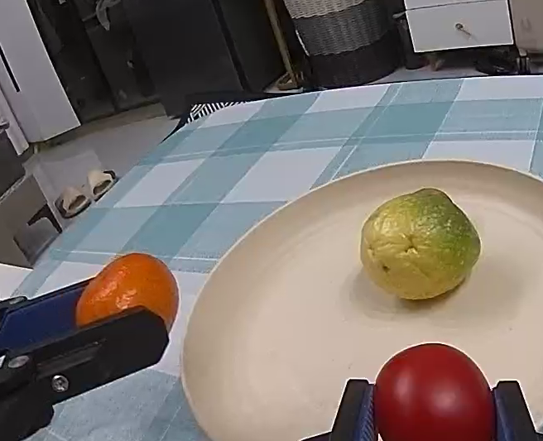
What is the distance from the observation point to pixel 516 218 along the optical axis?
244 mm

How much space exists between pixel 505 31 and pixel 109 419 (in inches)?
69.71

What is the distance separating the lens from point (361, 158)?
384 mm

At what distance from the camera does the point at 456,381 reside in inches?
3.78

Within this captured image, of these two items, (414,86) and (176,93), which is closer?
(414,86)

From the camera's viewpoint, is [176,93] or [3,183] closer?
[3,183]

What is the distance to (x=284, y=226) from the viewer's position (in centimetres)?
30.1

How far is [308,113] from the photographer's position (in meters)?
0.506

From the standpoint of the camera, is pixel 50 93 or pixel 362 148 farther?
pixel 50 93

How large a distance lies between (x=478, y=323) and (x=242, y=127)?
1.265ft

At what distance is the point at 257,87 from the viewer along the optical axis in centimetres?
214.2

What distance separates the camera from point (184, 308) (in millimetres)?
315

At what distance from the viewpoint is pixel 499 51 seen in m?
1.749

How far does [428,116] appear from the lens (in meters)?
0.406

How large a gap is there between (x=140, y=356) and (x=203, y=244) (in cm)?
22.0

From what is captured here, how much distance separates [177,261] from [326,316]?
0.492 ft

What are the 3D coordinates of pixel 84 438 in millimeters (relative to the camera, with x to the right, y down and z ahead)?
(-116, 117, 261)

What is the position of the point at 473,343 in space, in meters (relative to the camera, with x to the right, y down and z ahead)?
(0.086, 0.053, 0.201)

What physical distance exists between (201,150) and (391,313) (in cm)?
34.9

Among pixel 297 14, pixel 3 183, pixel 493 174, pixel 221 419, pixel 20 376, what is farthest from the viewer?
pixel 297 14

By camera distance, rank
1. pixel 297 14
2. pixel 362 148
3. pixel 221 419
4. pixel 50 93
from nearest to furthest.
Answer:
pixel 221 419, pixel 362 148, pixel 297 14, pixel 50 93

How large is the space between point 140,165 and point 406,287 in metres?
0.426

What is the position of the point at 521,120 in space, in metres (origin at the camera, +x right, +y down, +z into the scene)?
(0.185, -0.081, 0.349)
